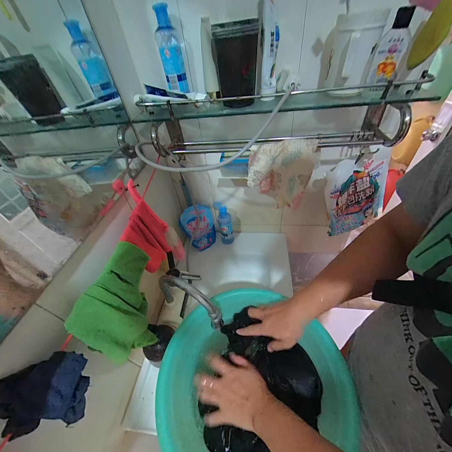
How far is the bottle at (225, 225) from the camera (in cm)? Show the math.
Edge pixels: (222, 206), (228, 244)
Actual size ≈ 14.6 cm
Apparent size = sqrt((228 - 222)^2 + (244 - 206)^2) = 38 px
Focal length ≈ 200 px
Distance from the camera = focal length * actual size / apparent size = 200 * 14.6 / 38 = 76.8 cm
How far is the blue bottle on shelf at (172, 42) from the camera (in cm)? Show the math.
Edge pixels: (157, 2), (182, 93)
Actual size ≈ 20.7 cm
Apparent size = sqrt((182 - 157)^2 + (93 - 2)^2) = 94 px
Distance from the camera = focal length * actual size / apparent size = 200 * 20.7 / 94 = 44.0 cm
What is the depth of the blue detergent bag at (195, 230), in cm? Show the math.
Edge pixels: (200, 204), (200, 251)
Actual size ≈ 17.4 cm
Apparent size = 251 - 204 = 47 px
Distance from the camera = focal length * actual size / apparent size = 200 * 17.4 / 47 = 74.0 cm
